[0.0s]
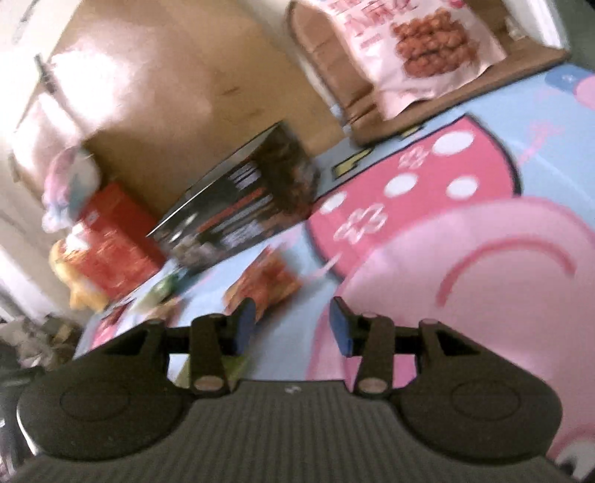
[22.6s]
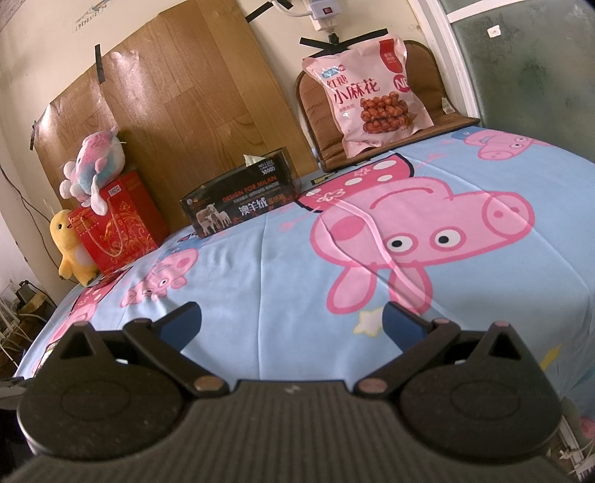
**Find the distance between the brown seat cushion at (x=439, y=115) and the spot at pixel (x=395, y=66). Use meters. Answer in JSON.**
{"answer_m": 0.170}

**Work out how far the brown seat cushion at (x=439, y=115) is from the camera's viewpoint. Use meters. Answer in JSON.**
{"answer_m": 0.541}

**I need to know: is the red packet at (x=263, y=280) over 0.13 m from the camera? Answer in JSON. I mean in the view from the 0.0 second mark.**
{"answer": true}

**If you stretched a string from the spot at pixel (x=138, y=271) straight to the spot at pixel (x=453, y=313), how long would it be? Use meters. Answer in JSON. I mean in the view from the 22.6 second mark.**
{"answer_m": 0.515}

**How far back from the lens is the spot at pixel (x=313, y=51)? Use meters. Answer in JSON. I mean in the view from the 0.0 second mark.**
{"answer_m": 0.335}

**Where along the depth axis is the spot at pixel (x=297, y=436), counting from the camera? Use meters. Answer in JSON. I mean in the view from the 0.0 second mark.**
{"answer_m": 0.041}

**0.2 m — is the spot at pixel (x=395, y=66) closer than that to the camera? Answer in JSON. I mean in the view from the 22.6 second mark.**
{"answer": false}

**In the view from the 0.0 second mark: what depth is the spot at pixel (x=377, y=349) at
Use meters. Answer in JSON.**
{"answer_m": 0.071}

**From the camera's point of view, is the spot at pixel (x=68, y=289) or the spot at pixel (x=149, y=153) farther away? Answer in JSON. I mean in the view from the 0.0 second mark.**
{"answer": "spot at pixel (x=68, y=289)"}

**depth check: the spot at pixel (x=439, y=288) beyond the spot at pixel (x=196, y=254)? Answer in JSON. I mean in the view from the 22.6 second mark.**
{"answer": false}

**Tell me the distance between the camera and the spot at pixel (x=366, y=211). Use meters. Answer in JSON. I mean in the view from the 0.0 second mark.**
{"answer_m": 0.211}

